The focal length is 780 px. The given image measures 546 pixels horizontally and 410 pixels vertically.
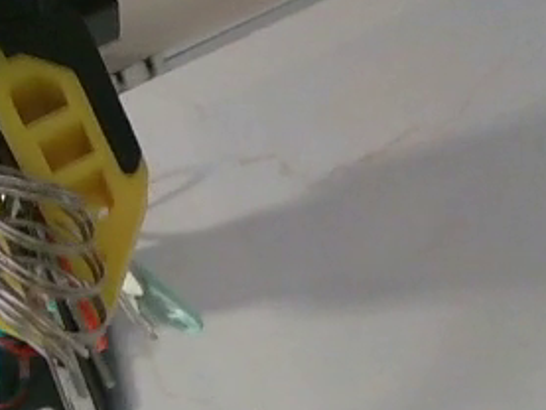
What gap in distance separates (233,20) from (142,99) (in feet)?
0.455

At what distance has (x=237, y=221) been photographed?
1.669 ft

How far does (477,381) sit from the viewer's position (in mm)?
383

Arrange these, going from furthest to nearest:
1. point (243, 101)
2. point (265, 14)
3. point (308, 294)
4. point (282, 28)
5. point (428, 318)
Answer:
point (265, 14) > point (282, 28) > point (243, 101) > point (308, 294) > point (428, 318)

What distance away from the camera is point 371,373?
403mm

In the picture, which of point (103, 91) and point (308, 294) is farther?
point (308, 294)

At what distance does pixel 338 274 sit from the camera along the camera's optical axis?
0.454m

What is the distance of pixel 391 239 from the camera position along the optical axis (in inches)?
18.14

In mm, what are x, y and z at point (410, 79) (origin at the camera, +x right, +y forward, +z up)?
(98, 555, 89)

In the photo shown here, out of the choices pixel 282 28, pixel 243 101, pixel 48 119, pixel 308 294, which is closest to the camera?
pixel 48 119

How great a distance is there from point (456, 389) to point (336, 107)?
0.241 meters

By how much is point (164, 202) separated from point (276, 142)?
0.090 m

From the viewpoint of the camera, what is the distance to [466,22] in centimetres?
58.0

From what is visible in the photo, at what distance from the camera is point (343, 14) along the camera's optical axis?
636mm

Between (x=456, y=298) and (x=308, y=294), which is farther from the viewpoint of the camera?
(x=308, y=294)

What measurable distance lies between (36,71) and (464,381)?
0.950ft

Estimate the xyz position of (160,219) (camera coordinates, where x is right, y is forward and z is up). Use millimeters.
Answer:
(-78, 533, -10)

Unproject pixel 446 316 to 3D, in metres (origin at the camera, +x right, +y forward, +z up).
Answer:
(0.092, 0.414, -0.059)

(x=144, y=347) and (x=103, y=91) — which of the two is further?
(x=144, y=347)

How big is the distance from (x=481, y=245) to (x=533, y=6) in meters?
0.224

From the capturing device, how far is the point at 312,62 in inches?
23.79

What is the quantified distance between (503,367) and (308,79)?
0.283m

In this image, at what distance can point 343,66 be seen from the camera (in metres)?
0.590
